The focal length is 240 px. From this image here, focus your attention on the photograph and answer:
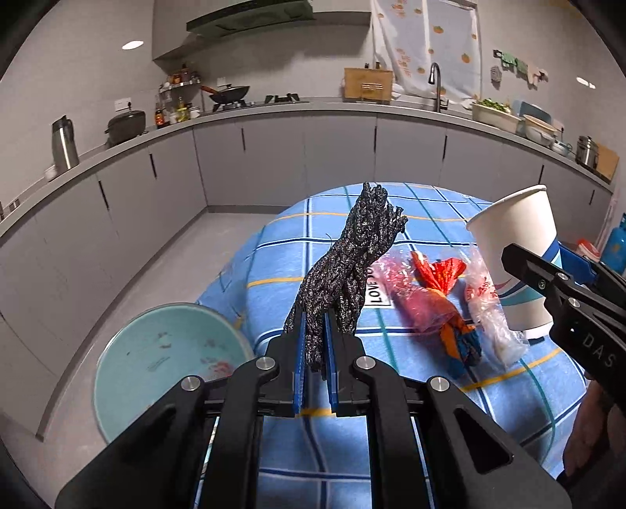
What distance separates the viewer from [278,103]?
130.3 centimetres

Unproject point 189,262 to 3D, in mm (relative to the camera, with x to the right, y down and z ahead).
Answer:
(-743, 33, 1311)

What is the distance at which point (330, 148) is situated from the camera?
4.384 feet

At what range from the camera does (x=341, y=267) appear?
0.414 feet

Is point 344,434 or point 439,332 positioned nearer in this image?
point 344,434

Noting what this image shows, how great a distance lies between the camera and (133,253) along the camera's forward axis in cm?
107.3

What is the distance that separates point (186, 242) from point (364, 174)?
1246 mm

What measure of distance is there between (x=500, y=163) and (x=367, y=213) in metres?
1.620

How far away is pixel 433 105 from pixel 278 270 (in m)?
1.921

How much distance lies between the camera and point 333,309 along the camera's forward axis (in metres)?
0.118

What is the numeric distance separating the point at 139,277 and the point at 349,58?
2084 millimetres

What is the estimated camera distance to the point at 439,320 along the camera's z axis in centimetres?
21.3

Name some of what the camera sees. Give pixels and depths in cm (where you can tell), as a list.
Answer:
- red bag (434, 274): 26.5 cm
- dark twisted rope (348, 266)
- blue checked cloth (469, 405): 5.0 cm
- pale green bin (164, 360): 29.2 cm

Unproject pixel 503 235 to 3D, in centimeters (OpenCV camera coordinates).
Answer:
(11.9, -1.4, 11.7)

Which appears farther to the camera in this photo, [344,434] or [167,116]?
[167,116]

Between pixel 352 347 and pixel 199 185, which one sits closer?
pixel 352 347

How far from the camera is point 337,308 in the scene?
0.397 ft

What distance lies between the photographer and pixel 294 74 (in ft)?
4.939
